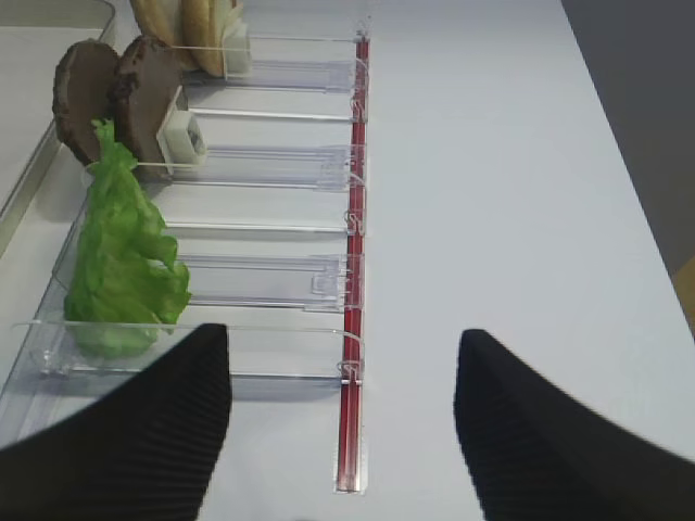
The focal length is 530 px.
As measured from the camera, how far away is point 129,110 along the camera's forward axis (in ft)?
1.04

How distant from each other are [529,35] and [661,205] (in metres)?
0.63

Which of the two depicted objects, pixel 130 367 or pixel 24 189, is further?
pixel 24 189

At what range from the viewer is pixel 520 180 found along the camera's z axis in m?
0.39

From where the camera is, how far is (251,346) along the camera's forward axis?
1.026 feet

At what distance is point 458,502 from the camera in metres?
0.27

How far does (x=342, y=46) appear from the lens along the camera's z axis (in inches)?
19.20

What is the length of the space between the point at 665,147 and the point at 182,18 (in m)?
0.80

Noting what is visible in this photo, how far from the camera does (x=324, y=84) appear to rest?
45.0 centimetres

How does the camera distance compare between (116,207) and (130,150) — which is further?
(130,150)

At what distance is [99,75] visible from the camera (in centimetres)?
33.1

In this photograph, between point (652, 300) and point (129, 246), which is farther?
point (652, 300)

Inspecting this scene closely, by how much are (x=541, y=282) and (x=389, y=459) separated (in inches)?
5.89

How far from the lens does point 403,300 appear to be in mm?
331

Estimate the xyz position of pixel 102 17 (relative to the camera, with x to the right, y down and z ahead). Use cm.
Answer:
(-22.6, -20.6, 48.7)

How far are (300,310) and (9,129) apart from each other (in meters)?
0.28

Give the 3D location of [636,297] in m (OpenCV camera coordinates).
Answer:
(0.181, 0.034, 0.338)

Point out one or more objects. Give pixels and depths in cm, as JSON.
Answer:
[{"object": "lettuce", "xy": [122, 261], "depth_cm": 27.3}, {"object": "red strip", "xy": [355, 250], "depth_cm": 35.0}]
